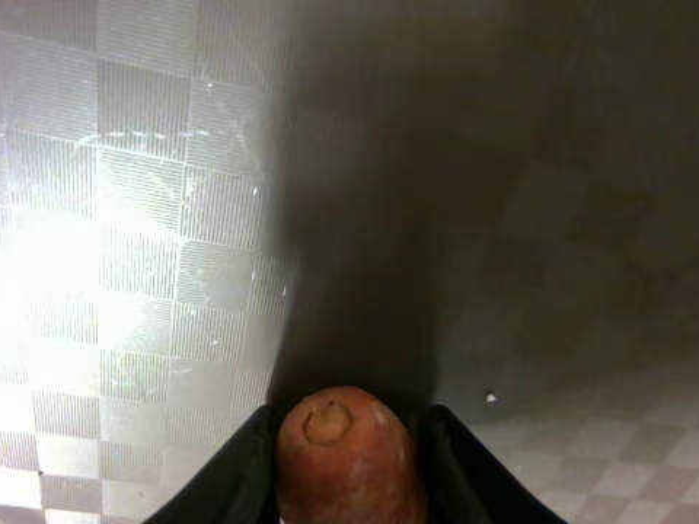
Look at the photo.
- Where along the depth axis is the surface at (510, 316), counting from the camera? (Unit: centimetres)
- 8.8 centimetres.
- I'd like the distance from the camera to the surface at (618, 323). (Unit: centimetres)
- 9.0 centimetres.
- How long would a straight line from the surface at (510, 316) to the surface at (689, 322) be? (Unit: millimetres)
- 36 millimetres.
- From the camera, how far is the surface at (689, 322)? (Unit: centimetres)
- 9.1 centimetres.
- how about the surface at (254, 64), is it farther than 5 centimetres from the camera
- Yep.
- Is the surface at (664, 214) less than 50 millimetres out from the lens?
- Nope.
